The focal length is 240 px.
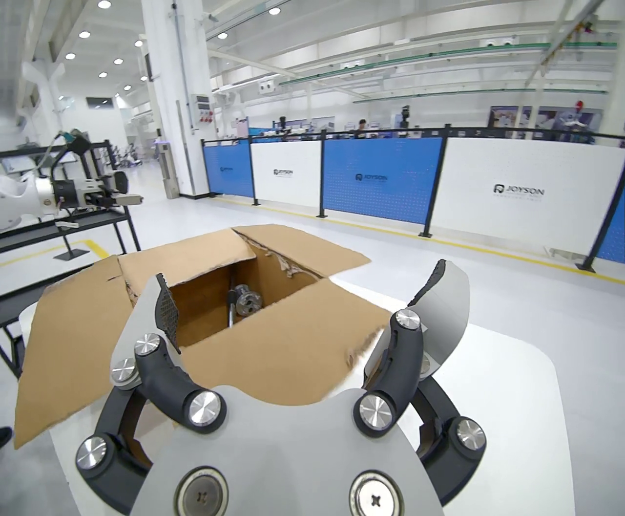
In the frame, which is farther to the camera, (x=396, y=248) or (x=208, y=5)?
(x=208, y=5)

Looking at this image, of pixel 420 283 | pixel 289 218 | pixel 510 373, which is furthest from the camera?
pixel 289 218

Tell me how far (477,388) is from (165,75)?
5.078m

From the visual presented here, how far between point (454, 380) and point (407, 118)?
18.323ft

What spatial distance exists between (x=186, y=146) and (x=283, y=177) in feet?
6.502

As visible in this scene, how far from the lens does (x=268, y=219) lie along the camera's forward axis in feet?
11.146

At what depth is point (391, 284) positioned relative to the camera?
1820 mm

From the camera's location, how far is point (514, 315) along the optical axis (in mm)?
1446

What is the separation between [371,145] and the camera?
2.766 m

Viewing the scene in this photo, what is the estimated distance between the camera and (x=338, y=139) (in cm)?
296.8

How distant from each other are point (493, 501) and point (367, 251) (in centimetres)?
218.2

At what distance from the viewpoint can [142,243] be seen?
2723mm

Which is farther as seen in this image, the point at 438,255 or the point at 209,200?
the point at 209,200

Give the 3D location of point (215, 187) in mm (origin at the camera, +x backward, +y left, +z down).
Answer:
(-4706, 1655, -1385)

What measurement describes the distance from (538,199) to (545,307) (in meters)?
1.164

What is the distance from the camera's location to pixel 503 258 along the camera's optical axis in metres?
2.122

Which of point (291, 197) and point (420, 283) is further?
point (291, 197)

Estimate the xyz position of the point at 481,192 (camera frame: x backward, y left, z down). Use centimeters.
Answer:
(-227.3, -188.3, -67.0)

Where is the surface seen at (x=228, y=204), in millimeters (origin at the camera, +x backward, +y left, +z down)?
(-4264, 1270, -957)

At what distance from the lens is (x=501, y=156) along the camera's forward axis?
6.824 feet

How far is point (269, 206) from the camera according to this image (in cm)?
414.7

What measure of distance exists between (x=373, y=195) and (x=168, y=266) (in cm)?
291.4

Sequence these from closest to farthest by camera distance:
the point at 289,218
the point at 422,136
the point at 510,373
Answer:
the point at 510,373 < the point at 422,136 < the point at 289,218
